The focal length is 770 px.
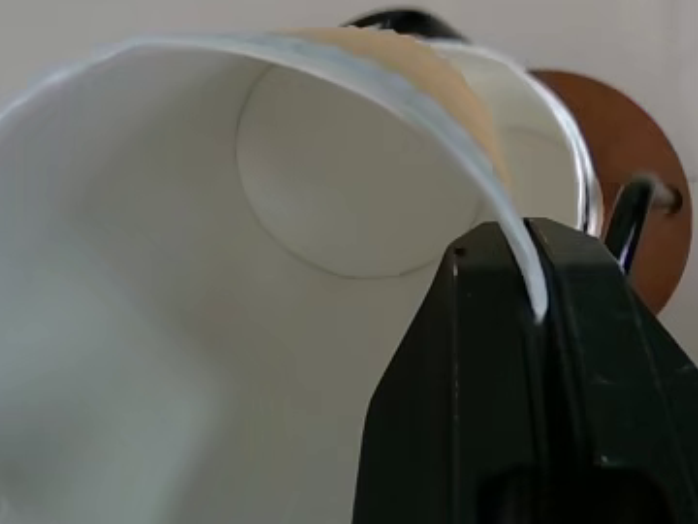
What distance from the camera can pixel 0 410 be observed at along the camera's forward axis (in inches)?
3.66

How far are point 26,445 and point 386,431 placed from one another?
0.051 metres

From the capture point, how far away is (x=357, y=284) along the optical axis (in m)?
0.156

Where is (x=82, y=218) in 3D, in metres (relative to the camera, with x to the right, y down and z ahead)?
(-0.035, -0.006, 0.106)

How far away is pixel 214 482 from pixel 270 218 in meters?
0.060

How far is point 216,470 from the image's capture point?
0.361 ft

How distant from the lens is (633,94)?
26.7 centimetres

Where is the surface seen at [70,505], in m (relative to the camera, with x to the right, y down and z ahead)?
(-0.032, 0.028, 0.096)

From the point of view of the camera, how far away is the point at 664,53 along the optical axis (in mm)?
261

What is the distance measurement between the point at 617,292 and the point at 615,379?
0.034ft

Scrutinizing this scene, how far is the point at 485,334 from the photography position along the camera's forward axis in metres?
0.067

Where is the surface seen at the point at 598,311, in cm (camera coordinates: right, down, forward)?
(2.2, 0.4, 6.7)

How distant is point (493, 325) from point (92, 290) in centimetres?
6.3

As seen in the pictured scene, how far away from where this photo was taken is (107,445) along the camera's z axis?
103 mm

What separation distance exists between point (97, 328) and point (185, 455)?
0.82 inches

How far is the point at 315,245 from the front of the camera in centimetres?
15.5

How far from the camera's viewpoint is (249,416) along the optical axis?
0.121 m
